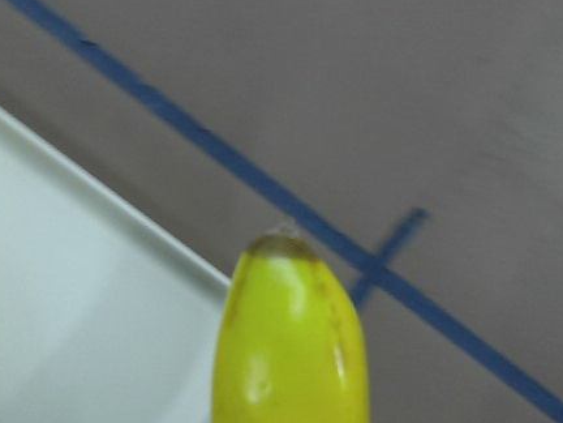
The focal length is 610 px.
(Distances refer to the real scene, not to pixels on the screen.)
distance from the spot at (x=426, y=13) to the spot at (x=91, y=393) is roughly 22.7 cm
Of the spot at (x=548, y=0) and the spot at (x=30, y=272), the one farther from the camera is the spot at (x=548, y=0).
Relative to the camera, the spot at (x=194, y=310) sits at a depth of 26.6 cm.
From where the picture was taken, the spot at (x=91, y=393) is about 25.5 cm away.
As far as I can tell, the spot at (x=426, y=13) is 28.4 cm from the camera.
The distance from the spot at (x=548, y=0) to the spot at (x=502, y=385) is 18.5 cm.
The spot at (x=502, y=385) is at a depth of 29.2 cm.
